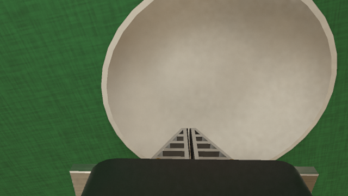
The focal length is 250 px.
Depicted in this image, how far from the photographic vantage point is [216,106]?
18.7 cm

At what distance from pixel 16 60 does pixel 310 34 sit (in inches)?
7.44

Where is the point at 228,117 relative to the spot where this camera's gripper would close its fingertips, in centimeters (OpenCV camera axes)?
(3.3, -0.7, 2.7)

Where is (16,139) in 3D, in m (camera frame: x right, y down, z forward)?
(-0.131, 0.035, 0.205)

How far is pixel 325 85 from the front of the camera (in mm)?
150

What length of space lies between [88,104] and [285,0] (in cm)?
14.9

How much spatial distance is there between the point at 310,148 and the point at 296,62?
0.318 ft

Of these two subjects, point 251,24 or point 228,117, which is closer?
point 251,24

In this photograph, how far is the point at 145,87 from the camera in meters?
0.17

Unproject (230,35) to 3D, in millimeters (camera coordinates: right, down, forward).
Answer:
(37, -41, 160)

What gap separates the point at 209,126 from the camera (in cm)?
19.4

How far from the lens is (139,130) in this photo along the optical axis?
175 mm

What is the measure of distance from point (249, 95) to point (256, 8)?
65 mm

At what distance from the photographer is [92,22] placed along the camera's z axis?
0.517 ft

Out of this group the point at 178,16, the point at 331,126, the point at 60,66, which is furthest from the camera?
the point at 331,126

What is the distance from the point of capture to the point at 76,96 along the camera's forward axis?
7.27 inches

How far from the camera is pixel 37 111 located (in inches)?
7.52

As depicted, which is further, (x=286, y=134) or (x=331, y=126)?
(x=331, y=126)

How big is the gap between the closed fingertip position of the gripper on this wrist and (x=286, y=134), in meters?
0.07

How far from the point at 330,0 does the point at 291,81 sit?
55mm

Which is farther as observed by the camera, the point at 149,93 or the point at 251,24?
the point at 149,93

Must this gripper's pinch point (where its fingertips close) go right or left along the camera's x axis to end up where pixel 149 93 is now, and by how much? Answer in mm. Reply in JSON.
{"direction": "left", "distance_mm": 27}

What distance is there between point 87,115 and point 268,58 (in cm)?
14.1

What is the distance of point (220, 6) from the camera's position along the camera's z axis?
0.14 metres

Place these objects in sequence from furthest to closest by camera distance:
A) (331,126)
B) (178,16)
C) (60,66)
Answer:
(331,126) → (60,66) → (178,16)

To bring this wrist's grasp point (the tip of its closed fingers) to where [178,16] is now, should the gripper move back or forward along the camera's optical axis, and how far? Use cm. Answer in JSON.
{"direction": "back", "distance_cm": 1.8}

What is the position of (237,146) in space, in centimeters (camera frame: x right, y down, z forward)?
(4.9, 3.8, 19.0)
